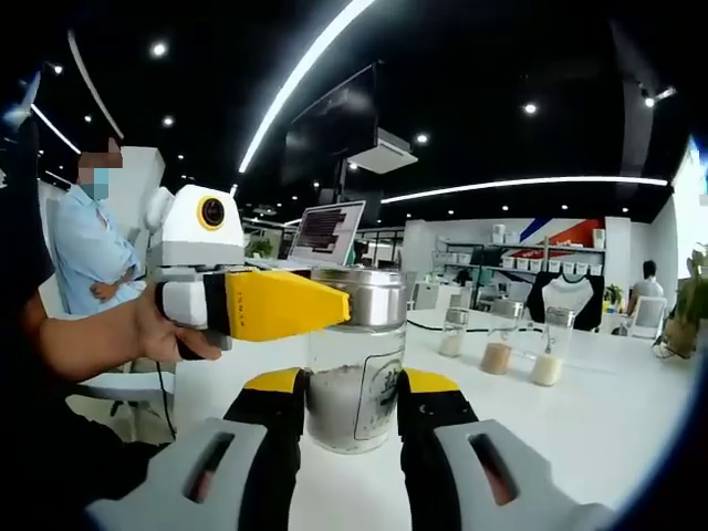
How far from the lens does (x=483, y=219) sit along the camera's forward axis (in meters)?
4.961

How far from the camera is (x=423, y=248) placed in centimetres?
566.9

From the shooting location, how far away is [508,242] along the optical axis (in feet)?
14.356

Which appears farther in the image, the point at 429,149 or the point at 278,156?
the point at 278,156

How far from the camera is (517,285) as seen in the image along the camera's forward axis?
3.583m

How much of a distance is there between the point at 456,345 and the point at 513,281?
4.925 metres

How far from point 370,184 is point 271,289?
514.4 cm

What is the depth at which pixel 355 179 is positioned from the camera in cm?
471.2

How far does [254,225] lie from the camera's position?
6.238 m

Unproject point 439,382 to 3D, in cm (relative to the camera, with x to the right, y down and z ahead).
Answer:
(3.9, 5.1, 8.7)

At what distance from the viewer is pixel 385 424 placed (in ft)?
0.307

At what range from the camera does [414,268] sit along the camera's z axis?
18.649ft

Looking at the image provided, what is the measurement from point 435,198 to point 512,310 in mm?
5610

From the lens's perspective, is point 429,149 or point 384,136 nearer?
point 384,136

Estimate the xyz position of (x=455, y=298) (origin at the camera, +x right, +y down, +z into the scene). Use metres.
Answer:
(1.742, 0.558, 3.618)

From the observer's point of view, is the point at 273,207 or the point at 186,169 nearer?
the point at 186,169

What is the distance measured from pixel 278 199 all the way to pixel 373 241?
2.813 m

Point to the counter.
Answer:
(576, 431)
